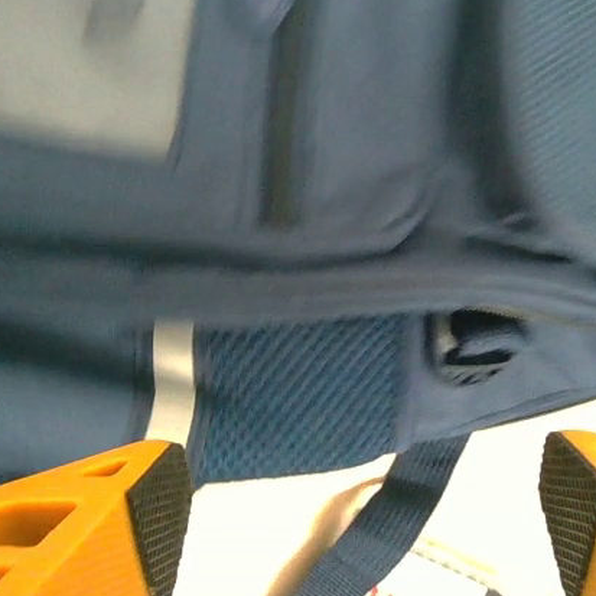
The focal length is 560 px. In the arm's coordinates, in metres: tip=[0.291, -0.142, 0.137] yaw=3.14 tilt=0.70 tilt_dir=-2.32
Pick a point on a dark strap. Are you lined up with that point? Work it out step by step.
Dark strap: pixel (378, 538)
Where the gripper would land, going straight down: (197, 367)
Gap right in the picture ≈ 0.072 m
Gap up in the picture ≈ -0.073 m
Picture right, in the arm's axes = (cos(yaw), sin(yaw)) = (cos(3.14), sin(3.14)) = (-1.000, 0.002)
Picture up, in the arm's axes = (-sin(yaw), cos(yaw)) = (-0.002, -1.000)
Move = gap right * picture right + gap up * picture up = 0.072 * (-1.000, 0.002) + (-0.073) * (-0.002, -1.000) = (-0.072, 0.073) m
Target = tip + move = (0.291, -0.142) + (-0.072, 0.073) = (0.219, -0.069) m
Length of the move = sqrt((-0.072)^2 + 0.073^2) = 0.103 m
Lined up (within 0.02 m)? 0.103 >= 0.02, so no
